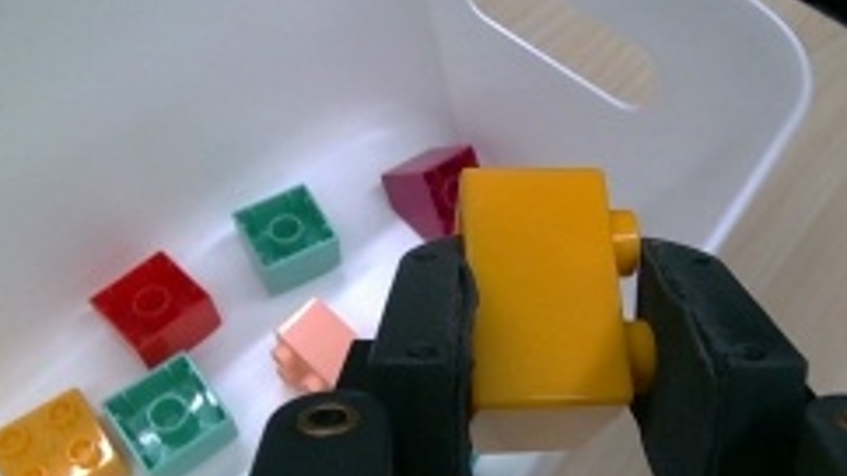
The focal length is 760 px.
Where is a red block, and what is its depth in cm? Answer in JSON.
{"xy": [155, 306], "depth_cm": 27.9}
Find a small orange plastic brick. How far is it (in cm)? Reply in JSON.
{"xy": [54, 449], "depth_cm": 24.6}
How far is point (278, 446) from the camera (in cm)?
6.6
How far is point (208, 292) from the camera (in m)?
0.304
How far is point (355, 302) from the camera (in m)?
0.311
